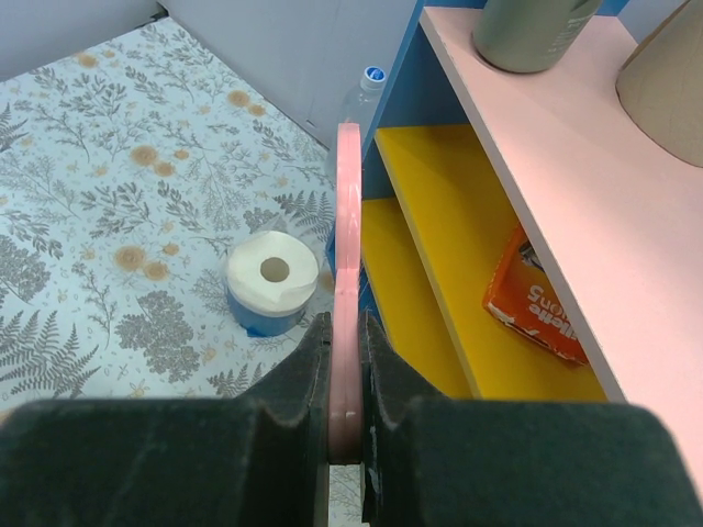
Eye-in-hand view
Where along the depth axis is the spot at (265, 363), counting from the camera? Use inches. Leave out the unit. 22.8
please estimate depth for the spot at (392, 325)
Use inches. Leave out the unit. 19.3
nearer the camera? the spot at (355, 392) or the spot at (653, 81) spot at (355, 392)
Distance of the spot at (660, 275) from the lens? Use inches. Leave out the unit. 10.0
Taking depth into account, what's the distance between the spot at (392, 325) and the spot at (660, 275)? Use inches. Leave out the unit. 11.0
